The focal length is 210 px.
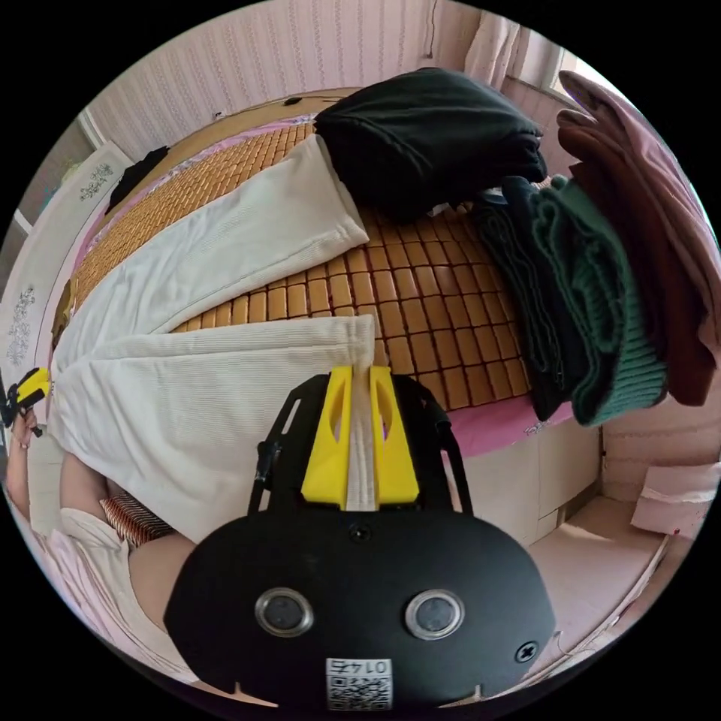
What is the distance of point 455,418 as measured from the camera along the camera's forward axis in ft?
0.635

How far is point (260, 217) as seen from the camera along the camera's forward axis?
0.226m

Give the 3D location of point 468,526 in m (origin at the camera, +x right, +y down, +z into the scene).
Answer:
(0.028, 0.042, 0.043)

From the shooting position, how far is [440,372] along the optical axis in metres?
0.201

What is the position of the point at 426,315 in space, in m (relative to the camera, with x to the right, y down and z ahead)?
(0.067, -0.056, 0.214)

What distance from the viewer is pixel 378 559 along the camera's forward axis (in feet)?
0.124

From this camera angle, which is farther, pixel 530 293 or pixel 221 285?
pixel 221 285

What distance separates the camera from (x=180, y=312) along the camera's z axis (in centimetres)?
21.4

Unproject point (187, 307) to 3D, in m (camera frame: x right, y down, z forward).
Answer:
(-0.232, -0.081, 0.215)

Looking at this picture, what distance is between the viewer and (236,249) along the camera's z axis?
0.731 feet

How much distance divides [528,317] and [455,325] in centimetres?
8.3

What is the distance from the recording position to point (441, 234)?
0.235m

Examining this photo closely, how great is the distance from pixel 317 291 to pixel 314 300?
0.035ft

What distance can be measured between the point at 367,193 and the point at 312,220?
8.5 cm

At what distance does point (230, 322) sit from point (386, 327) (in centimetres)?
18.0

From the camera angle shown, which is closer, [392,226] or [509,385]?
[509,385]

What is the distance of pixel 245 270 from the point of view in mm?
215

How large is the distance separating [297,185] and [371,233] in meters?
0.135

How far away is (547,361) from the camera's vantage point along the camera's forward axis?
163 mm

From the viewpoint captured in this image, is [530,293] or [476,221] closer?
[530,293]

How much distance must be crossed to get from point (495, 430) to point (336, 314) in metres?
0.216
